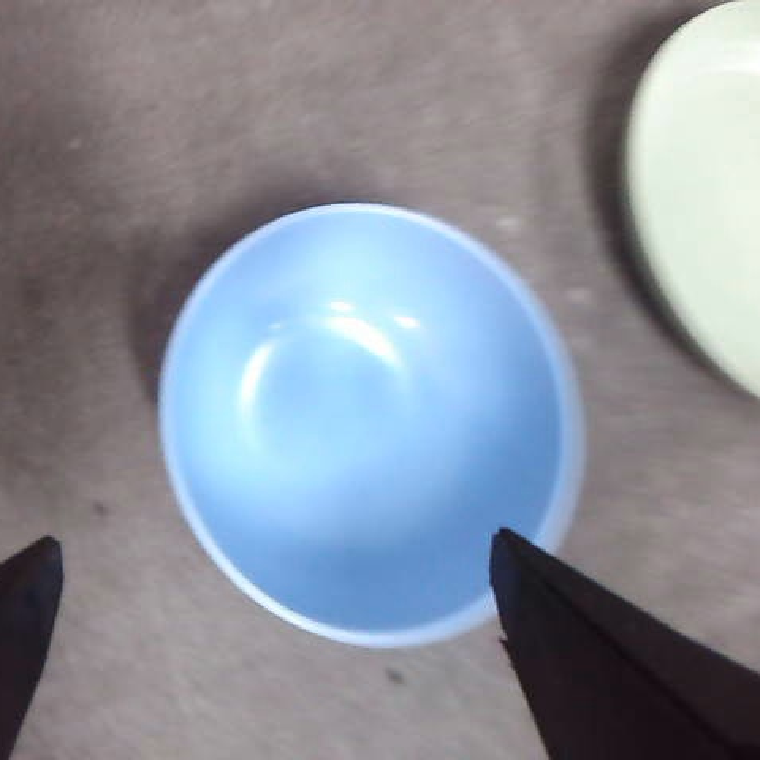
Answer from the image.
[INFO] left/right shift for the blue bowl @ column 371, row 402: Right by 34mm.
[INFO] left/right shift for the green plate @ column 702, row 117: Right by 196mm.
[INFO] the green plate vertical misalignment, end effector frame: Up by 68mm.
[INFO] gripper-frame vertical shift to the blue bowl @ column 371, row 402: Down by 32mm.
